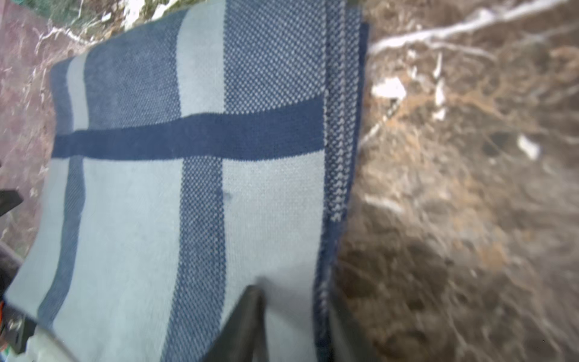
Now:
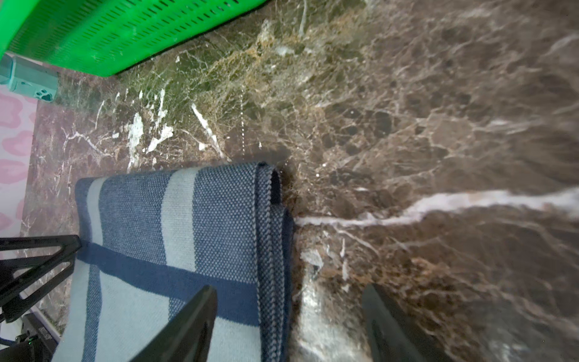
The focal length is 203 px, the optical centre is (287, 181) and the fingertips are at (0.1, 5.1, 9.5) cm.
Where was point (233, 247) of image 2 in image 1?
[286, 59]
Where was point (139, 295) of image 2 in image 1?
[139, 169]
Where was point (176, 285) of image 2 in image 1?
[195, 137]
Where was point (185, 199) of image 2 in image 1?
[213, 22]
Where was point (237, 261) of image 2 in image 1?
[292, 77]
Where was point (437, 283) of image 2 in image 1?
out of view
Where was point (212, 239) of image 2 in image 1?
[252, 62]
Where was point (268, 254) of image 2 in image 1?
[340, 57]
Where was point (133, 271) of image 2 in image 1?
[131, 142]
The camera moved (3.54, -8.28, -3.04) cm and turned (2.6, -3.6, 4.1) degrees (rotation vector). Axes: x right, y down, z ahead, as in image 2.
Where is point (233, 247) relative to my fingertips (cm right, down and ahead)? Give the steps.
Match in image 1: (286, 59)
Lens distortion: small
With the camera's turn undone = (286, 59) rotated by (-2.6, 3.6, -4.1) degrees = (290, 71)
Disparity in y = 71 - 247 = -176 px
Pixels from centre = 71 - 181 = -110 px
Depth = (focal length · move down - pixels from centre · move ahead) / disparity = (203 · (-8.28) - (-110) · (-3.04)) / (-176) = (-1680.84 - 334.4) / (-176) = -2015.24 / (-176) = 11.5 cm
Right of the camera ≈ -3.0 cm
Down from the camera ≈ 3.4 cm
Offset = (right, down, depth) - fingertips = (-3.0, 3.4, 11.5) - (0.1, 5.1, 9.5) = (-3.1, -1.7, 2.0) cm
Between the fingers? no
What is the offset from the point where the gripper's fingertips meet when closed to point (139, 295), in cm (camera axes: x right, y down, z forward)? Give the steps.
Match in image 1: (139, 169)
Lens distortion: small, but non-square pixels can throw off triangulation
Depth ≈ 17.1 cm
Right of the camera ≈ -12.5 cm
Down from the camera ≈ 9.0 cm
Offset = (right, down, depth) - fingertips = (-12.5, 9.0, 17.1) - (0.1, 5.1, 9.5) = (-12.6, 3.9, 7.6) cm
Between the fingers? no
